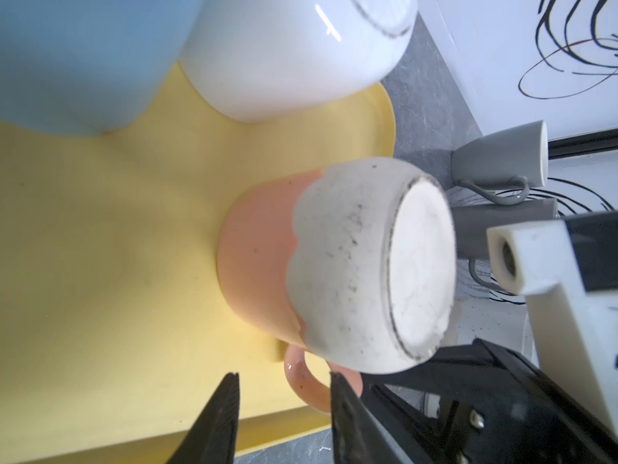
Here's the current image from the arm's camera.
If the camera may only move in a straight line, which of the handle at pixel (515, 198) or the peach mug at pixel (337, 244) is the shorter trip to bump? the peach mug
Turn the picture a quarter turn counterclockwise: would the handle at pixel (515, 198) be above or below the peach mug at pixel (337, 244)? above
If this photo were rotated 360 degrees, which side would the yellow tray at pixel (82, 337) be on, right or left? left
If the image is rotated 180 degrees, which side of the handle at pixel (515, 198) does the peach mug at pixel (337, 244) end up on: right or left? right
